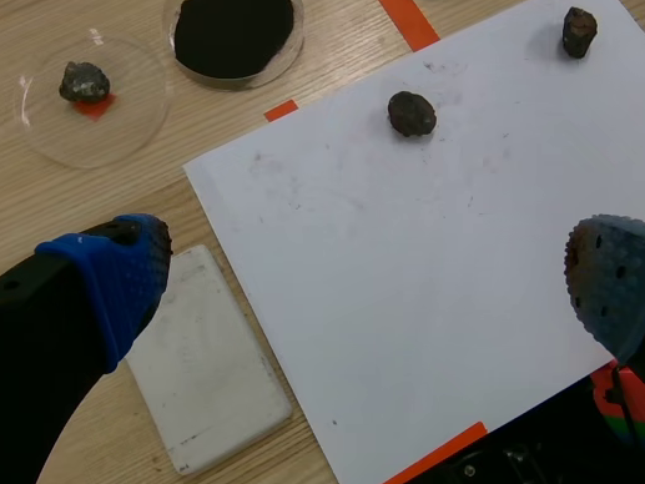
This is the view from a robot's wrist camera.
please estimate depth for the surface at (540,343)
approx. 25.7 cm
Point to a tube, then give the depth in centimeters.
not in view
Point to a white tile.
(205,364)
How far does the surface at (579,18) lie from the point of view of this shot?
approx. 28.9 cm
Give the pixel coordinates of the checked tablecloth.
not in this picture
